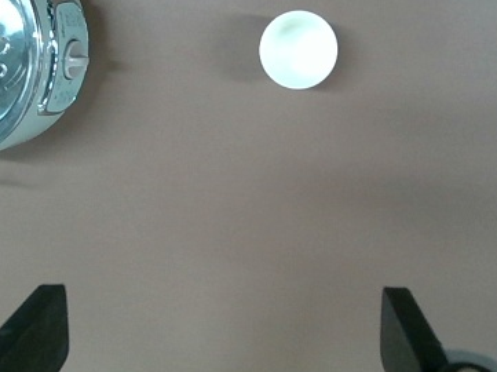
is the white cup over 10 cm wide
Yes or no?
no
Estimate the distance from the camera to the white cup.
55.7 cm
